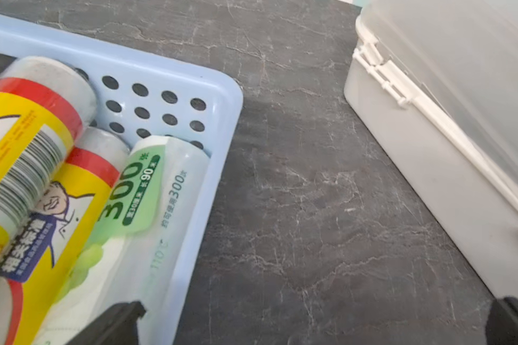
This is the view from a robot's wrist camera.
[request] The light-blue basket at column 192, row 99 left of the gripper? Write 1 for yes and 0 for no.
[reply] 1
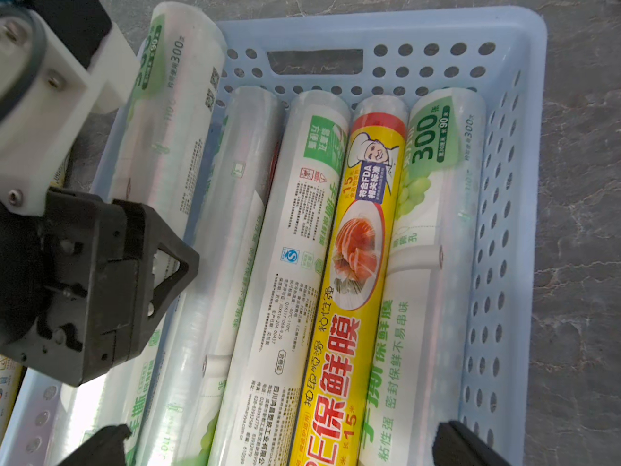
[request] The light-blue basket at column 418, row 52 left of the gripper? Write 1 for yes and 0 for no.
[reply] 0
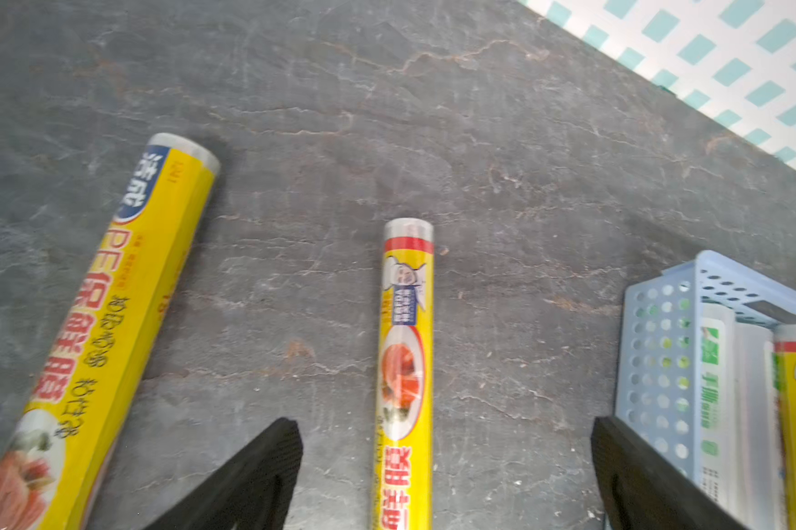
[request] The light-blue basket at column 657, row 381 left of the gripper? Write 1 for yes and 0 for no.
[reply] 0
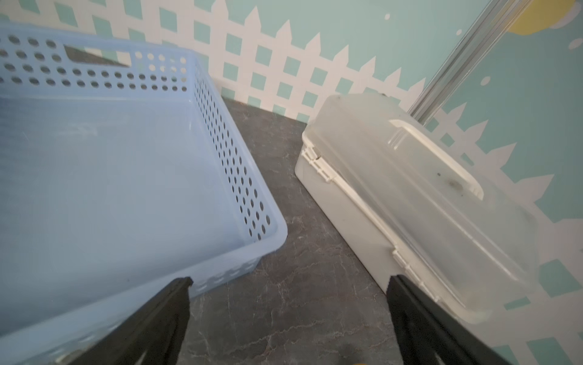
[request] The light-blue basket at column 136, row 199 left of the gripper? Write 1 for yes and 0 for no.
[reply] 1
